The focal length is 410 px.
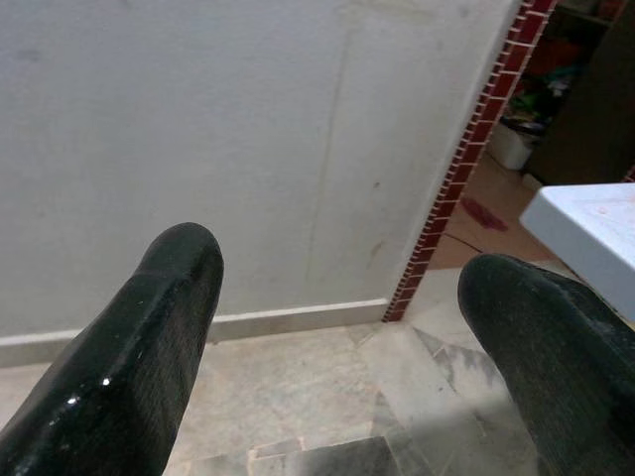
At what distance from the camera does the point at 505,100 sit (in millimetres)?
834

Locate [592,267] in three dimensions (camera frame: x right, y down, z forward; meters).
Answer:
(0.265, 0.033, 0.386)

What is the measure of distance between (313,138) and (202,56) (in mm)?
248

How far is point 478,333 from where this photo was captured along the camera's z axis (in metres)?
0.097

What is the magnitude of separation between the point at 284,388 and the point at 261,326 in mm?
168

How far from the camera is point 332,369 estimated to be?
41.54 inches

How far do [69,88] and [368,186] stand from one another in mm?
578

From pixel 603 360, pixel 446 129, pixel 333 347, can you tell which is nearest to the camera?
pixel 603 360

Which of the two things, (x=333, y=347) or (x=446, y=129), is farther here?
(x=333, y=347)

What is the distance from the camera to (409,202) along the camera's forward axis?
38.02 inches

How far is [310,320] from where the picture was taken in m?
1.113

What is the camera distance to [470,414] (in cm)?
102.7

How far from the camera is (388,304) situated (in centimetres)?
117.5

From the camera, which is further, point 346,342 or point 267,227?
point 346,342

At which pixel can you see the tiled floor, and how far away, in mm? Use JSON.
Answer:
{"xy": [298, 398], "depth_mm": 977}

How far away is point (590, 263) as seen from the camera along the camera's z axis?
0.388 metres

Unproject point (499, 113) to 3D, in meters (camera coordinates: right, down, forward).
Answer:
(0.384, -0.254, 0.852)

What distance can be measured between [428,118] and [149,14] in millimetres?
542
